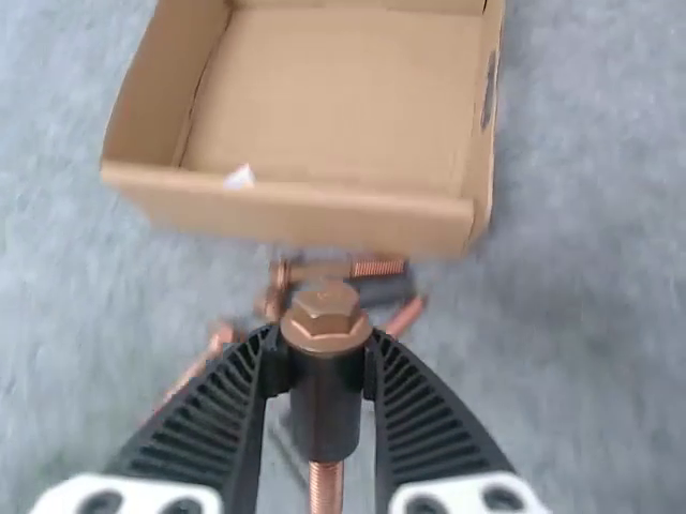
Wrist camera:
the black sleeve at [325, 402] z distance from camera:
4.8 in
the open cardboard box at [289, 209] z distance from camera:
9.2 in
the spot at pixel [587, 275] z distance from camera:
10.5 in
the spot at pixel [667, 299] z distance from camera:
10.1 in
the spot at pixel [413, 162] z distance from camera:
11.9 in
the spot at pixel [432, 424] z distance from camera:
3.7 in
